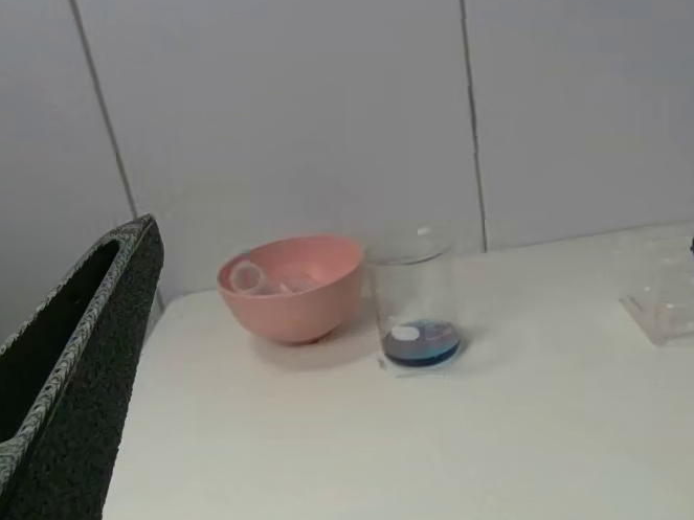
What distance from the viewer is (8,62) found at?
2.374ft

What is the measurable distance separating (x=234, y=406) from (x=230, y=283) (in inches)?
5.13

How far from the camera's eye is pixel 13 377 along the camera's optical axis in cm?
8.6

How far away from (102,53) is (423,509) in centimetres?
56.4

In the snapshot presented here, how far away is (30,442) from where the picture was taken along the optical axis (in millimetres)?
75

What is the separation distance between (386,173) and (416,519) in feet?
1.42

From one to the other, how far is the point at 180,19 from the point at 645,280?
0.54 m

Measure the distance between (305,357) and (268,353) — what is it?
41 millimetres

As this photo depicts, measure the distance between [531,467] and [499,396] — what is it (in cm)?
8.1

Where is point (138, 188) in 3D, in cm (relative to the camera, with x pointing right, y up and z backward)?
(-23.8, 8.2, -78.6)

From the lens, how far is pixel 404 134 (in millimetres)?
754

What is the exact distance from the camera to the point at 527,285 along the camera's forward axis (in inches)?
26.84

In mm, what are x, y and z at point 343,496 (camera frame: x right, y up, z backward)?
(-2, -163, -467)

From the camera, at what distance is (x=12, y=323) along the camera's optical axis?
2.833ft

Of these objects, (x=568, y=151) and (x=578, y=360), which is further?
(x=568, y=151)

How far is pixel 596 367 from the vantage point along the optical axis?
54.1 centimetres

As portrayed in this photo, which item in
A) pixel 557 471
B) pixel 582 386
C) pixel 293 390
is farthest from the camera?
pixel 293 390

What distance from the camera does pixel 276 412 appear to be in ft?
1.86

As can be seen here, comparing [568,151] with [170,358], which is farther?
[568,151]

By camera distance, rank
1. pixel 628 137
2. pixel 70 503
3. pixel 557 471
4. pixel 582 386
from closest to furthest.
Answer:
pixel 70 503
pixel 557 471
pixel 582 386
pixel 628 137

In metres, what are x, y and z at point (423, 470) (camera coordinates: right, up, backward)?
(0.055, -0.149, -0.476)

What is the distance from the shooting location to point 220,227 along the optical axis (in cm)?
80.7

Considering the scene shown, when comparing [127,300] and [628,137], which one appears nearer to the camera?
[127,300]
